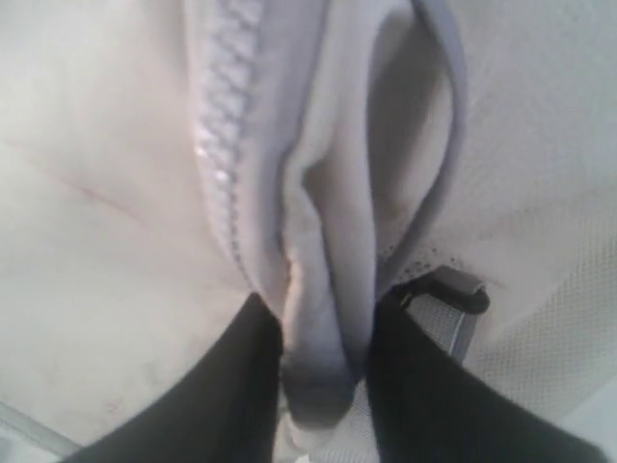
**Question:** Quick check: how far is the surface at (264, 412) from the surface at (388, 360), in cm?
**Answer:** 3 centimetres

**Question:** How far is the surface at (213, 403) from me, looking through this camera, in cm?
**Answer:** 7 centimetres

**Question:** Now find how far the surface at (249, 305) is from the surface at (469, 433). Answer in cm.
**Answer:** 6 centimetres

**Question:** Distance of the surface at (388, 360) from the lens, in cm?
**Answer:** 9 centimetres

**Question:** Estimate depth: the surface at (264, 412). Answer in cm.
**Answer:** 10 centimetres

